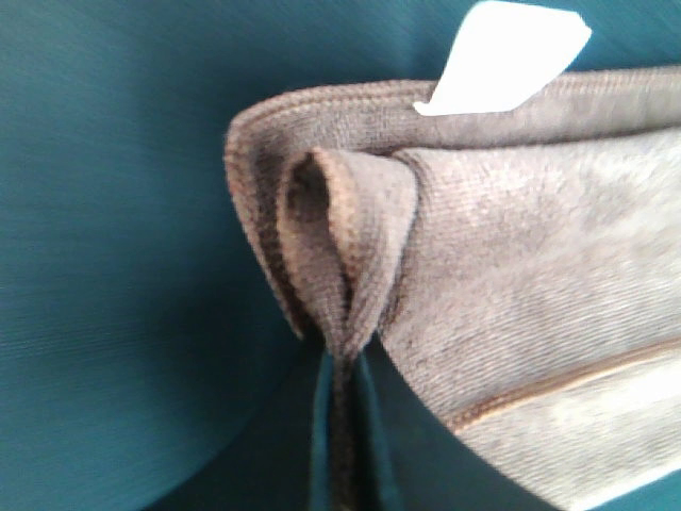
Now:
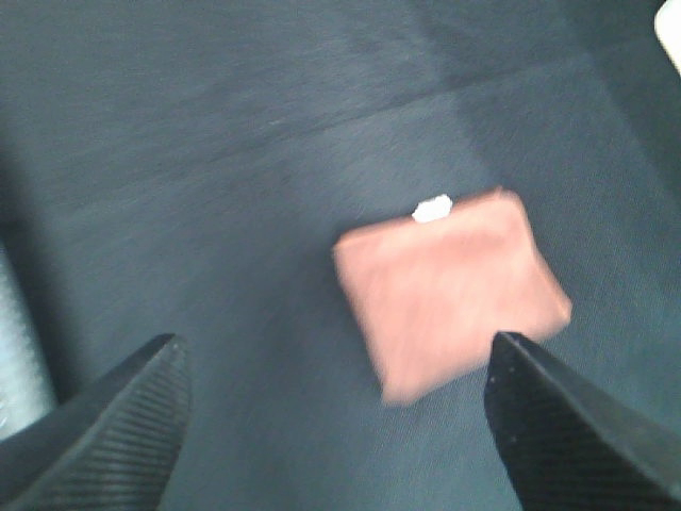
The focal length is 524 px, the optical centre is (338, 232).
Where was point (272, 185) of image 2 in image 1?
out of view
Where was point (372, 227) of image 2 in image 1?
out of view
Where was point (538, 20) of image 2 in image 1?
out of view
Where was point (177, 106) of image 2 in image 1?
out of view
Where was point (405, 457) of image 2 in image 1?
out of view
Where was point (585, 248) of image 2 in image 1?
out of view
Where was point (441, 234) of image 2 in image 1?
out of view
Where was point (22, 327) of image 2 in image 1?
out of view
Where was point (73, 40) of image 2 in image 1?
out of view
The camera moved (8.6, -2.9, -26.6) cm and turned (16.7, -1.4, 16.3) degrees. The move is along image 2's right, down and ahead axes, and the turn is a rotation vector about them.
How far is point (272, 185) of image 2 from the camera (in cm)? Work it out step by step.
Match in image 1: out of view, so can't triangulate
Depth ~ 46.2 cm
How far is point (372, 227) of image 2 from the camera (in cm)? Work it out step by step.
Match in image 1: out of view, so can't triangulate
Depth ~ 46.3 cm
